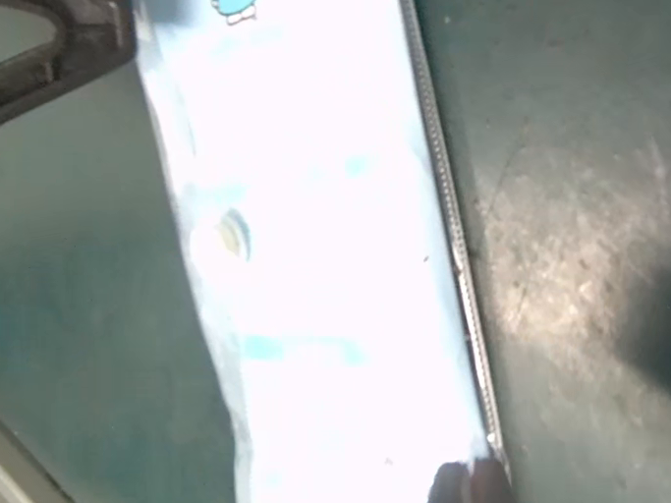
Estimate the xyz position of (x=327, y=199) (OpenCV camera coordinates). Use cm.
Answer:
(-0.1, -1.2, 14.9)

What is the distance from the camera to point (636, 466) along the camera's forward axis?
0.392 ft

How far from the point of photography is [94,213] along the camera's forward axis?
0.238 m

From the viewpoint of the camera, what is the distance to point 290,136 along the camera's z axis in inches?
5.98

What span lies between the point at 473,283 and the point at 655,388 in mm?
39

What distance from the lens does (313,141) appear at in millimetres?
148

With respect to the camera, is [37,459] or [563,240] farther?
[37,459]

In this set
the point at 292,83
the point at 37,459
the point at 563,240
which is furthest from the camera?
the point at 37,459

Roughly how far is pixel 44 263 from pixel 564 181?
0.709ft

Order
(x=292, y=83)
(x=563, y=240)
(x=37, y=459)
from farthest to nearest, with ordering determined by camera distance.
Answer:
(x=37, y=459) > (x=292, y=83) > (x=563, y=240)

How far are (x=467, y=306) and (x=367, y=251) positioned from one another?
0.081ft

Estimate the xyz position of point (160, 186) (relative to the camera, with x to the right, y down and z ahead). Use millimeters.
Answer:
(-50, -20, 207)

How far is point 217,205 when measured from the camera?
17.4 cm

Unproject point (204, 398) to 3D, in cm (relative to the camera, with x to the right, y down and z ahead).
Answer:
(-3.6, 3.8, 21.7)

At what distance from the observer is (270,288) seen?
0.168 m

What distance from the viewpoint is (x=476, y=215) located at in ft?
0.426

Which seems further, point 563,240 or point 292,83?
point 292,83

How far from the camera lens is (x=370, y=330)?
15.0 centimetres

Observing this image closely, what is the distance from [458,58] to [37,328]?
222mm

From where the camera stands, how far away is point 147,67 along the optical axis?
0.593 feet

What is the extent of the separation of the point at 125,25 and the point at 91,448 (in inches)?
6.61

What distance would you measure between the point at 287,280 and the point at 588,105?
8.3cm
